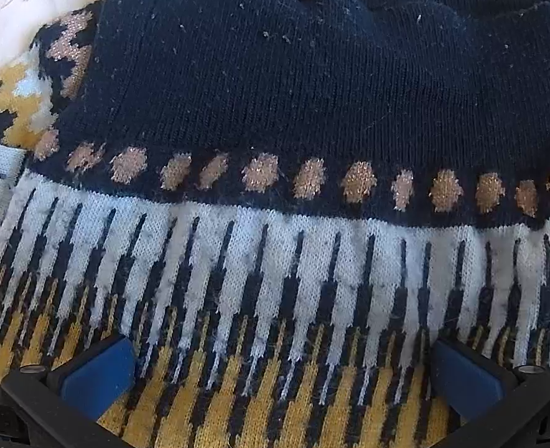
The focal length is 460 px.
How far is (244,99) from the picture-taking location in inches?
5.31

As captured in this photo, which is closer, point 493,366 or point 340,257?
point 493,366

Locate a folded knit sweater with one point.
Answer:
(349, 129)

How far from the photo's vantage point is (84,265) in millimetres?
137

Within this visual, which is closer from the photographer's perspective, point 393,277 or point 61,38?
point 393,277

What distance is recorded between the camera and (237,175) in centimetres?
13.2

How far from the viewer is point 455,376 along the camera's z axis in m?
0.103

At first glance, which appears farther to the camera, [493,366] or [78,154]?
[78,154]

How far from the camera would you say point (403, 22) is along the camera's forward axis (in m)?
0.133

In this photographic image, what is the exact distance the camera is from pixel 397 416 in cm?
11.2

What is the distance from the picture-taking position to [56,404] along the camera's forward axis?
7.7 centimetres

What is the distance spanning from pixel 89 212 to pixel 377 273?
0.089 metres

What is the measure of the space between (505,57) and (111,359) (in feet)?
0.472

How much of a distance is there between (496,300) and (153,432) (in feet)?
0.332

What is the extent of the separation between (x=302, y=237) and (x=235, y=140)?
0.035 metres

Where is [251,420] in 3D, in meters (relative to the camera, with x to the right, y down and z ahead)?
(-0.007, 0.053, 0.119)

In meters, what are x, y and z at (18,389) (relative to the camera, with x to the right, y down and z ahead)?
(-0.052, 0.033, 0.080)

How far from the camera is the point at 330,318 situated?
4.82 inches
